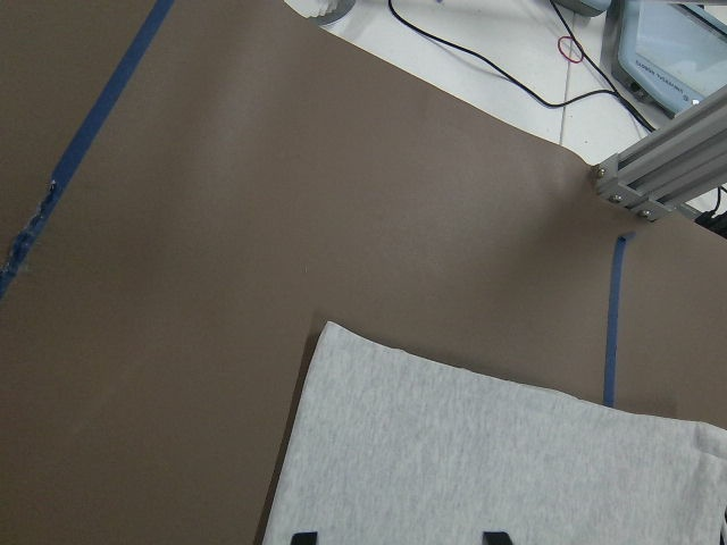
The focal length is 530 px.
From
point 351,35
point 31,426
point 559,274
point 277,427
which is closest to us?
point 31,426

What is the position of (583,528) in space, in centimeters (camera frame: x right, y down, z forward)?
(14.6, 16.9, 35.2)

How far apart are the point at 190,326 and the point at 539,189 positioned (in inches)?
11.67

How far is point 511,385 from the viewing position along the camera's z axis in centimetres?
36.4

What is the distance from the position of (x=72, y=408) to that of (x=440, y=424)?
0.691 feet

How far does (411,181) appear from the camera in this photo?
0.392m

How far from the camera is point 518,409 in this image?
14.22 inches

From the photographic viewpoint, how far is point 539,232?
0.422 meters

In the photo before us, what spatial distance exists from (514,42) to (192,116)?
0.467 m

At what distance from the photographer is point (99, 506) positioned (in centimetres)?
25.9

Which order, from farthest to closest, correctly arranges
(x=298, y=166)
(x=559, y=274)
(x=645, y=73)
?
(x=645, y=73) > (x=559, y=274) > (x=298, y=166)

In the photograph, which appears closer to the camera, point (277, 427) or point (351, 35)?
point (277, 427)

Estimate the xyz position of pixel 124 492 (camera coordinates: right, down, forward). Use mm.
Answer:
(-120, 109, 265)

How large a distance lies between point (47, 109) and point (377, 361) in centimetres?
24.9

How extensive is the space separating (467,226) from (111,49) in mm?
269

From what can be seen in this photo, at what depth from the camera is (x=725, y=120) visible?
356mm

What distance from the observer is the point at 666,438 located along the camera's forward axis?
401 mm

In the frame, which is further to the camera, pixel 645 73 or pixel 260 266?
pixel 645 73

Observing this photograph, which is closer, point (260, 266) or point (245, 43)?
point (260, 266)

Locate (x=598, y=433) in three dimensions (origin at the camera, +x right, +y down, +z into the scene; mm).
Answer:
(168, 113, 379)

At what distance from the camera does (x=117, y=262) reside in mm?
298

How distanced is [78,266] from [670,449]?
0.427 meters

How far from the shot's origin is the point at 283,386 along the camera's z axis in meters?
0.310
